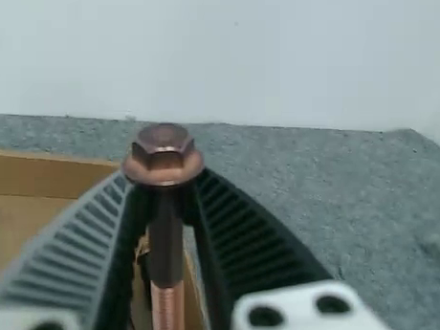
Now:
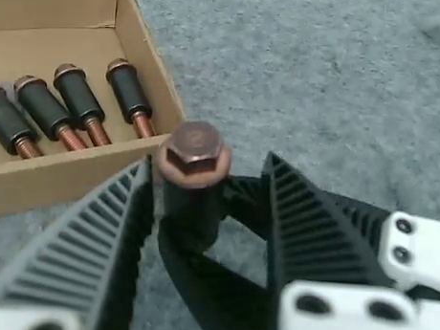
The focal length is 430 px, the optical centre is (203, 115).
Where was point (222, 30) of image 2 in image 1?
hidden
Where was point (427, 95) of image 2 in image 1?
[423, 314]
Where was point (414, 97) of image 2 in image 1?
[411, 314]
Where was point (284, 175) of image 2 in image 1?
on the gripper
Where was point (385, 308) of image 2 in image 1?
on the gripper
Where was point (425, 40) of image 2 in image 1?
[423, 254]
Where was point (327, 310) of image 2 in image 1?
on the gripper
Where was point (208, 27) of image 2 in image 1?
hidden
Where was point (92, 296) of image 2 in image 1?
on the gripper
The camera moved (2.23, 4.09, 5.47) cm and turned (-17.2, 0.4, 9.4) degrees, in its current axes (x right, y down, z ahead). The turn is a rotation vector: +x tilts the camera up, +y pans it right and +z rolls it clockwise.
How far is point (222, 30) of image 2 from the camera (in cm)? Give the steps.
Same point in image 1: hidden, so can't triangulate
Estimated depth ≈ 38.7 cm
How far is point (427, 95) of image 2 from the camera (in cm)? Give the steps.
Same point in image 1: (423, 314)
Lens distortion: small
Corrected for the turn = (423, 314) rotated by (17.2, -0.4, -9.4) degrees = (420, 139)
Shift in y = 139 - 95 = 44 px
Pixels from centre = 139 - 115 = 24 px
Depth = (focal length · move down - pixels from centre · move ahead) / shift = (430 · 4.09 - 24 · 5.47) / 44 = (1758.7 - 131.28) / 44 = 1627.42 / 44 = 37.0 cm
